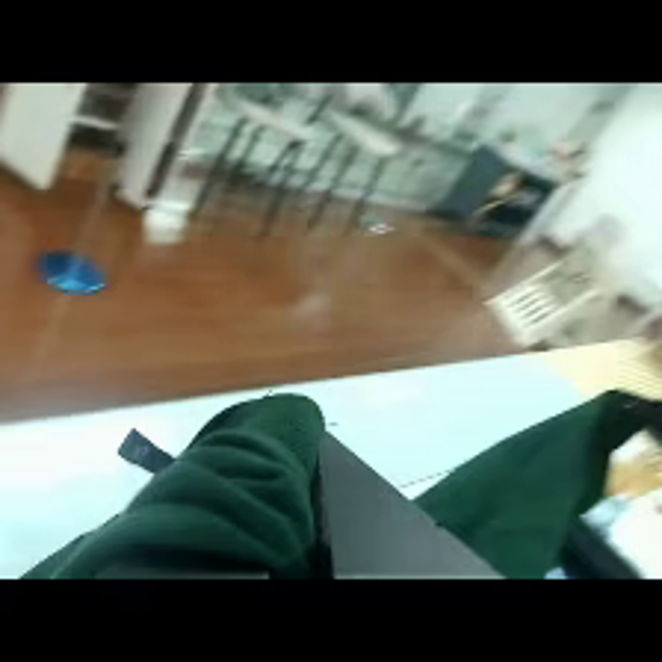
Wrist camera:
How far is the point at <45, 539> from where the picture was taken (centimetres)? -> 77.8
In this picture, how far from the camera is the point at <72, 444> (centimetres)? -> 90.5
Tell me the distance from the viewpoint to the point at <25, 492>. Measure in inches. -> 32.0
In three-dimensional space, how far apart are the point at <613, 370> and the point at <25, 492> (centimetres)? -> 206.2
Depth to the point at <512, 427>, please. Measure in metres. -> 1.629
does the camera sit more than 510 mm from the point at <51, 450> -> Yep.
